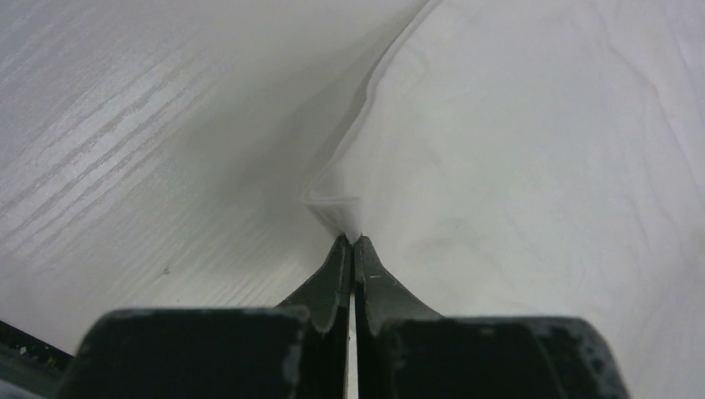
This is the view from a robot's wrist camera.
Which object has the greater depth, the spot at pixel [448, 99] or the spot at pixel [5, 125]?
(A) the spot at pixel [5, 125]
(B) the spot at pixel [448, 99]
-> (B) the spot at pixel [448, 99]
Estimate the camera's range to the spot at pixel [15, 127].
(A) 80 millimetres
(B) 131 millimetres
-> (B) 131 millimetres
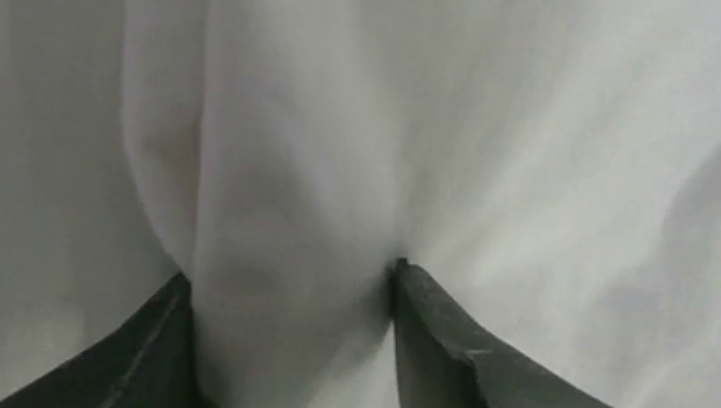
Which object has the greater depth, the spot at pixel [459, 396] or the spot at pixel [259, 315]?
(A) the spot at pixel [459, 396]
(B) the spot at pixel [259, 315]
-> (B) the spot at pixel [259, 315]
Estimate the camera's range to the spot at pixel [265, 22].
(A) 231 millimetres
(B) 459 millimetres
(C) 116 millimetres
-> (C) 116 millimetres
